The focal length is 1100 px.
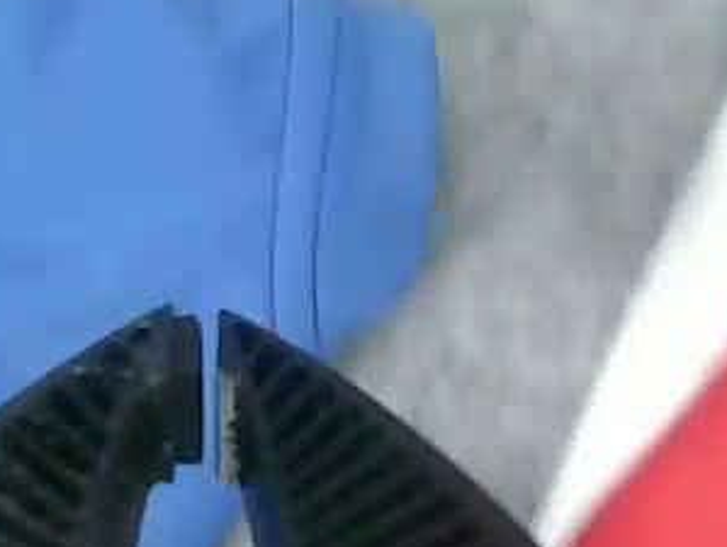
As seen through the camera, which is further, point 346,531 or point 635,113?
point 635,113

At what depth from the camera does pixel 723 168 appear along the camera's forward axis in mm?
201

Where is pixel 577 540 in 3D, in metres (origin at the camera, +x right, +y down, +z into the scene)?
(0.036, 0.045, 0.194)

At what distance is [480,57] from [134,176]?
64 mm

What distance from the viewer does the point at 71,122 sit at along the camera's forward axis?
0.18m

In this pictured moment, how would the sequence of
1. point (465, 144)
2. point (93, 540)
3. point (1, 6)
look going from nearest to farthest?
point (93, 540), point (1, 6), point (465, 144)

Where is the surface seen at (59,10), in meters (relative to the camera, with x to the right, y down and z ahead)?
(-0.050, -0.043, 0.177)

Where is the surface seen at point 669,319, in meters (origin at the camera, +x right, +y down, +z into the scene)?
(0.055, 0.008, 0.208)

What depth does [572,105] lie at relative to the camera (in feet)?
0.65

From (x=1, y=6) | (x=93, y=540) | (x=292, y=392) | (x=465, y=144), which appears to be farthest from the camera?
(x=465, y=144)

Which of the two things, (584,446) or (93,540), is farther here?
(584,446)

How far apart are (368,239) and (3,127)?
64mm

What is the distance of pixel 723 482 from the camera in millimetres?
186

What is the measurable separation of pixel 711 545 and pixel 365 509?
0.341ft

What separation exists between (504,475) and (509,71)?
79mm

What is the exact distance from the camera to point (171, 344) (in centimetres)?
12.8

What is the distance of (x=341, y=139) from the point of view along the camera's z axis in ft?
0.60

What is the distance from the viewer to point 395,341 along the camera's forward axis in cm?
21.0

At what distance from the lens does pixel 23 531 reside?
0.310 ft

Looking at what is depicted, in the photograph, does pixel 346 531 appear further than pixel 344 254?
No

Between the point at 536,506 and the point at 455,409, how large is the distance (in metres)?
0.03

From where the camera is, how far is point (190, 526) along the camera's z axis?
20.9 centimetres

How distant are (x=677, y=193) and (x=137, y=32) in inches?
4.01
